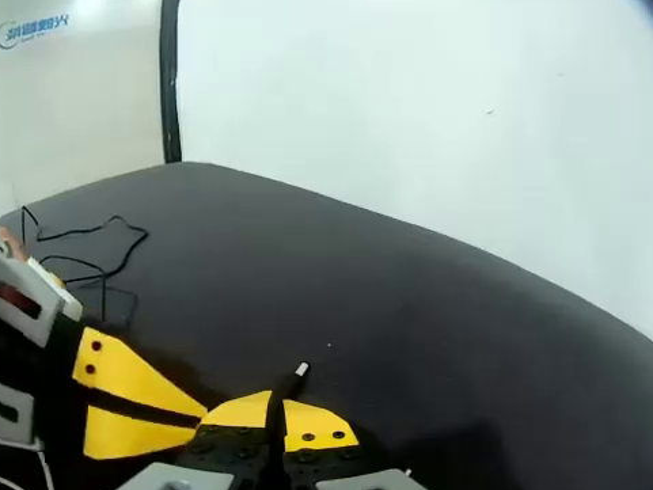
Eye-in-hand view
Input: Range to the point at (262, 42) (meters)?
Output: Around 0.41 meters
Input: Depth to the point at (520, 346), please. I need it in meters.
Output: Around 0.16 meters
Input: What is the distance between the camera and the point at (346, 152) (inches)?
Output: Around 15 inches
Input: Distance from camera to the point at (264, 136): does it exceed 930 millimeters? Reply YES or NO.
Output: NO
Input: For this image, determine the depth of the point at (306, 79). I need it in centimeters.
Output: Around 38 centimeters
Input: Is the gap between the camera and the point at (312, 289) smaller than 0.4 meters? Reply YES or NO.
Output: YES
